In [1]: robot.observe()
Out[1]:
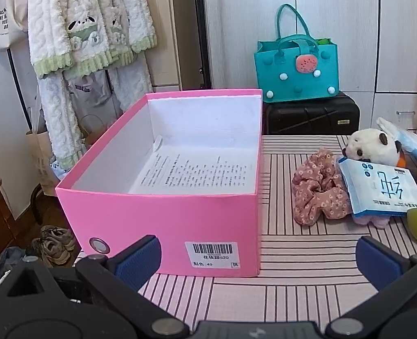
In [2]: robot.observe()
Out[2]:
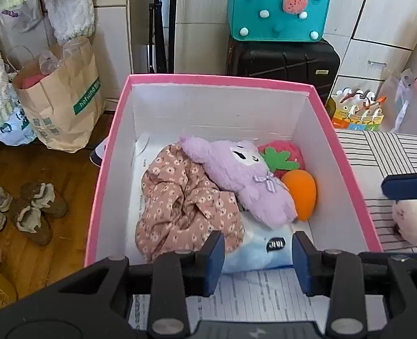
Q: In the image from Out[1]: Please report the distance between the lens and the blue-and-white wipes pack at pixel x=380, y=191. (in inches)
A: 12.8 inches
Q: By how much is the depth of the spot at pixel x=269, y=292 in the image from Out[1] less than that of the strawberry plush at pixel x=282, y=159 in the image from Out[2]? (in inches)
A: 2.1 inches
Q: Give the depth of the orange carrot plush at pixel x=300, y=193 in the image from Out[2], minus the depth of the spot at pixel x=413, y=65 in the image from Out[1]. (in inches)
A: -29.9 inches
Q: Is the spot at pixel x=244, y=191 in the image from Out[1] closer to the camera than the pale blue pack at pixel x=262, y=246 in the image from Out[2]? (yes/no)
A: no
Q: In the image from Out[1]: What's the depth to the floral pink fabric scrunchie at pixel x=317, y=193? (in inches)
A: 13.9 inches
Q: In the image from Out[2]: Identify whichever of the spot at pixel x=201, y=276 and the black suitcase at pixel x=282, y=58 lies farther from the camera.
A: the black suitcase at pixel x=282, y=58
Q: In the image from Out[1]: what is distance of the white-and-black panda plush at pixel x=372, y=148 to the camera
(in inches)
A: 14.6 inches
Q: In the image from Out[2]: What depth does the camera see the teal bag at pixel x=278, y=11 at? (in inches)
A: 30.9 inches
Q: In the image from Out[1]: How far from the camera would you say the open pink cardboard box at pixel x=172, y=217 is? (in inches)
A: 10.6 inches
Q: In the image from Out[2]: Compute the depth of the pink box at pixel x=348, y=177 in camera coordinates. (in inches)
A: 9.5 inches
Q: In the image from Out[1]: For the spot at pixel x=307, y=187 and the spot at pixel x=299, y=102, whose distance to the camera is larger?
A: the spot at pixel x=299, y=102
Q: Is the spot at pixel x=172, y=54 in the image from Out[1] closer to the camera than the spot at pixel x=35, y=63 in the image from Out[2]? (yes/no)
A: no
